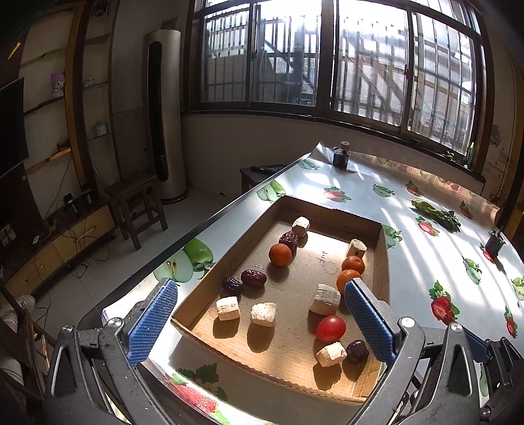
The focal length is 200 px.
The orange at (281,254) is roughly 1.2 inches across.
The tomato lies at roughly 6.8 inches from the camera.
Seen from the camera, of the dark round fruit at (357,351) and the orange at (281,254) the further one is the orange.
